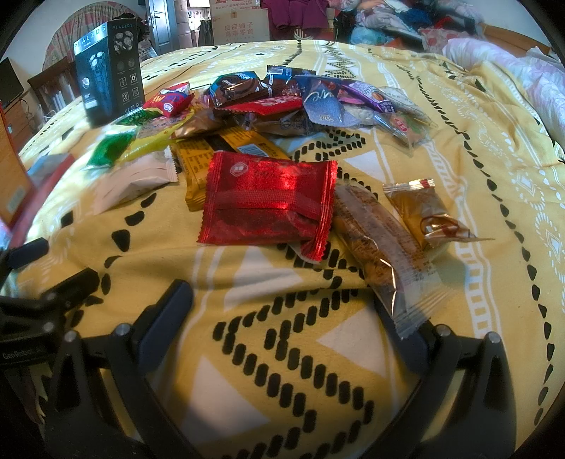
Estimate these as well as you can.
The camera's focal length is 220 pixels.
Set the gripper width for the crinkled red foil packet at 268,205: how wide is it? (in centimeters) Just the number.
4.8
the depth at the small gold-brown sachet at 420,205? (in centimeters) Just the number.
11.5
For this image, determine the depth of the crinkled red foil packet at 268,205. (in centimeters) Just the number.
10.8
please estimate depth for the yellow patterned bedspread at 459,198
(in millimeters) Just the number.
135
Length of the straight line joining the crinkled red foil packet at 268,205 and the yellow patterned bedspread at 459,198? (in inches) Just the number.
6.3
